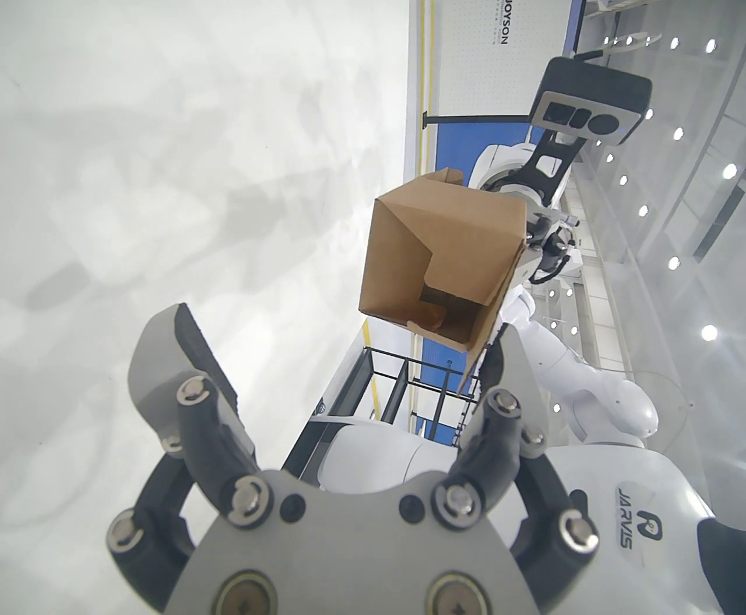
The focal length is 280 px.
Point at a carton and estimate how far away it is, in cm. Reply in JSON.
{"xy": [444, 251], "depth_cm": 15.0}
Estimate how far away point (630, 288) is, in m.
4.38
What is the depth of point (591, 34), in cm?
293.9
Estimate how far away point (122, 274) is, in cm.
15.7
